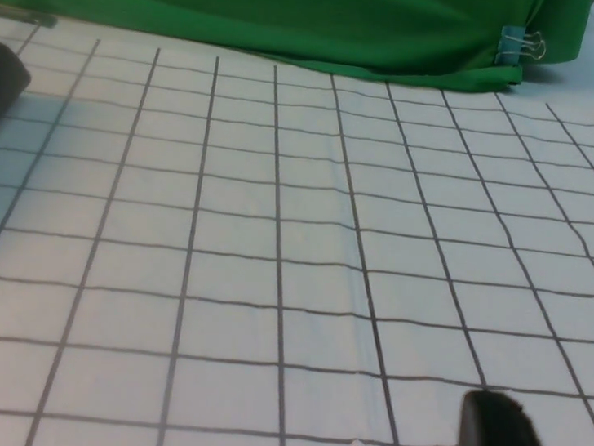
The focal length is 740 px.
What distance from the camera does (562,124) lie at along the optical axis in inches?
21.73

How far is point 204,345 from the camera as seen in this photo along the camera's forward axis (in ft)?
1.006

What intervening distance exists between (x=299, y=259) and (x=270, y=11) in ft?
0.925

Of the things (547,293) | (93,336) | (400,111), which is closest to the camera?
(93,336)

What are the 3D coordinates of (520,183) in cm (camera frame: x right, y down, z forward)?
(14.2, -2.5, 46.7)

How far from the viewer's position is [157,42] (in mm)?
551

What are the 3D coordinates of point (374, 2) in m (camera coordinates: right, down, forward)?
(0.060, -0.168, 0.572)

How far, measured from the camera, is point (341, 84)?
54.6cm

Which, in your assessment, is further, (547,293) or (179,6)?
(179,6)

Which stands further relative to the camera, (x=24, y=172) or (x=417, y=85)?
(x=417, y=85)

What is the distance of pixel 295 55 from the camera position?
580 mm

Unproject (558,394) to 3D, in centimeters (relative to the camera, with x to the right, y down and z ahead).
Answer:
(11.3, 7.4, 31.7)

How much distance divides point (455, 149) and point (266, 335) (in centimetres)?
23.2

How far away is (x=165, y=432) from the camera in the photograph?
0.268 metres

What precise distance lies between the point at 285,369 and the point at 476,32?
380 millimetres

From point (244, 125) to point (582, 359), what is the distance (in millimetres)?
245

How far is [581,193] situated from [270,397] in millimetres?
277

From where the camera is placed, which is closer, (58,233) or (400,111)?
(58,233)

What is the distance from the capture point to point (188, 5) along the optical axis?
582mm

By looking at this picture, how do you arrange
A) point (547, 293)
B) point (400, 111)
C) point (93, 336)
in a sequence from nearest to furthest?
point (93, 336), point (547, 293), point (400, 111)

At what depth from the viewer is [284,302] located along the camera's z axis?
0.336 m

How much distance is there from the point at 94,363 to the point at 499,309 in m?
0.191

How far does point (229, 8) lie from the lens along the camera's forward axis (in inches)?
22.93
